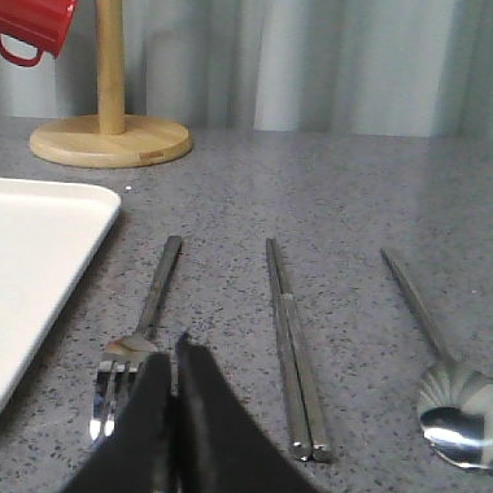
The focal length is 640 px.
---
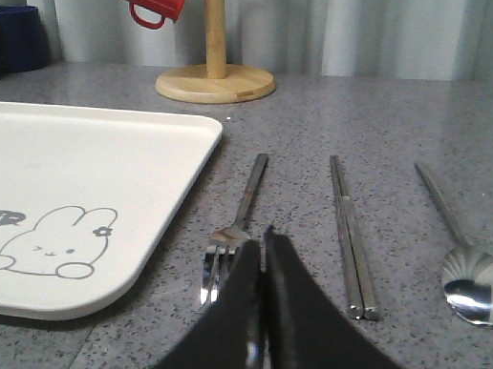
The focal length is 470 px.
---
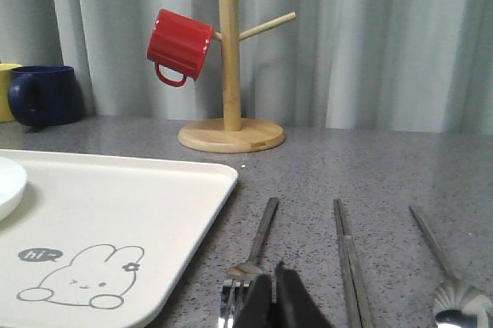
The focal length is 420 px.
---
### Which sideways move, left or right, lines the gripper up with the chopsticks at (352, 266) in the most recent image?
Right

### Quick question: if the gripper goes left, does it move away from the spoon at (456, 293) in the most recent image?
Yes

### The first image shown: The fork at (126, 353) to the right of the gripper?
No

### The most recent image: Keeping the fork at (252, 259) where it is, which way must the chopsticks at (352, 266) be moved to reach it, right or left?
Left

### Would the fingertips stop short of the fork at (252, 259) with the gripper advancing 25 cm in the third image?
No

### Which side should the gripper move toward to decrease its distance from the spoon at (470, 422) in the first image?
Right

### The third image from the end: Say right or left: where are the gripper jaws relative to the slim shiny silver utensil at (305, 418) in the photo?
Left

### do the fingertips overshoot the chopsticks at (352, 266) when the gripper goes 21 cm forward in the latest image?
Yes

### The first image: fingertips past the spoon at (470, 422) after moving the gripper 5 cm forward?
No

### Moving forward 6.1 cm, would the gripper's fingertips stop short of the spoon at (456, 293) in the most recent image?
Yes

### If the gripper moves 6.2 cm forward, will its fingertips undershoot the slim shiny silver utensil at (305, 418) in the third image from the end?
Yes

